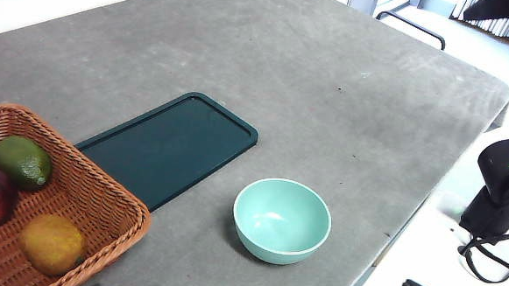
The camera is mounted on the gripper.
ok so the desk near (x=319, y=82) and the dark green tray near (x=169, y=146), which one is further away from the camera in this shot The desk
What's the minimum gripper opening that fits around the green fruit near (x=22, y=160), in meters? 0.05 m
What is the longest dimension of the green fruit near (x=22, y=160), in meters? 0.07 m
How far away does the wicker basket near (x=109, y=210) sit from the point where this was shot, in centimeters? 47 cm
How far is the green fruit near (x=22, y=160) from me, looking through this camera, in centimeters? 47 cm
